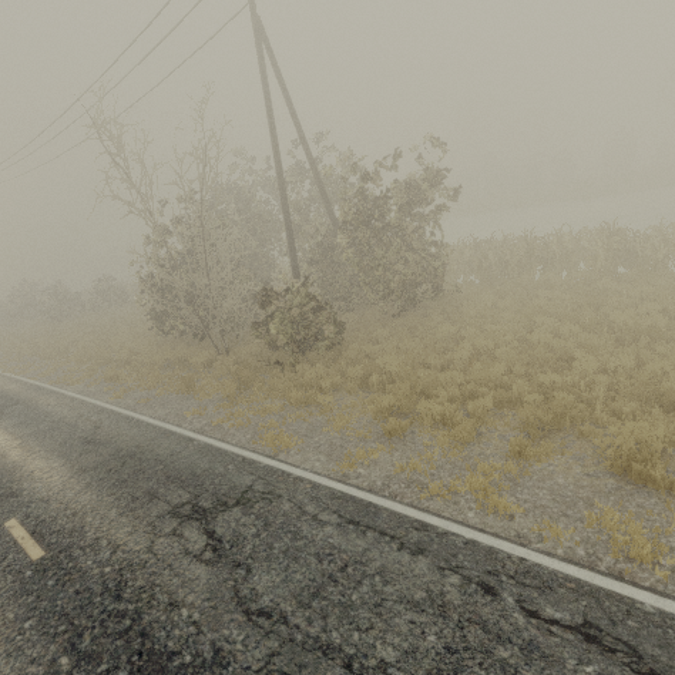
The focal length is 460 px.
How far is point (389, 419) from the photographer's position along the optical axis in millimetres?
8976

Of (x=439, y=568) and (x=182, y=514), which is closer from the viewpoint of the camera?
(x=439, y=568)

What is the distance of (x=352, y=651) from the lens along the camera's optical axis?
4.60m

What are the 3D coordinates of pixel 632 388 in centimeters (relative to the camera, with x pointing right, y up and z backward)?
(527, -90, -846)

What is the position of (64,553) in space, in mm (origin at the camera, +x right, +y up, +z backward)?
(-4215, -3324, -6823)

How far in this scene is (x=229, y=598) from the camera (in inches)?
216

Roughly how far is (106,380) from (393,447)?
12261 mm

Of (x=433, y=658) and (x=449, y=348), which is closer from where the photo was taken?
(x=433, y=658)

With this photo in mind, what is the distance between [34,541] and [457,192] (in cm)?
1520

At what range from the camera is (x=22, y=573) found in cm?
655

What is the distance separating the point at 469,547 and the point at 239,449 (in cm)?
504

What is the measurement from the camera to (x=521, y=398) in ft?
30.0

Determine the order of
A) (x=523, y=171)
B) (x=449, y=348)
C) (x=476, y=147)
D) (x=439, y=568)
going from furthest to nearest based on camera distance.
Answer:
(x=476, y=147)
(x=523, y=171)
(x=449, y=348)
(x=439, y=568)

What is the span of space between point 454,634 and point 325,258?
46.2 ft

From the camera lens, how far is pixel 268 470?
27.0ft

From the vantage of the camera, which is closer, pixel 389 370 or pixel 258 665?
pixel 258 665

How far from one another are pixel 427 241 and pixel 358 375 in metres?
6.70

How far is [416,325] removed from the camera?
48.5 feet

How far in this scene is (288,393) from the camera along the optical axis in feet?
36.5

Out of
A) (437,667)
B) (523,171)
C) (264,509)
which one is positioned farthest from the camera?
(523,171)

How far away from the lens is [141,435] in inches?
420

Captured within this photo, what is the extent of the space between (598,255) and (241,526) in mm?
14681
